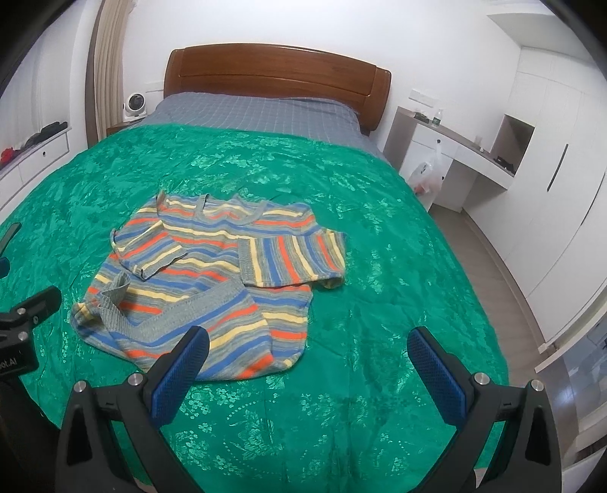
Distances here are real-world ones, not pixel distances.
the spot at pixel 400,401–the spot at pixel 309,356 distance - 0.141 m
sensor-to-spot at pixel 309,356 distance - 0.284 m
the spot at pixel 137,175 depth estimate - 0.525 m
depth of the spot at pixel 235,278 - 0.330 m
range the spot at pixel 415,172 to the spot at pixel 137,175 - 1.617 m
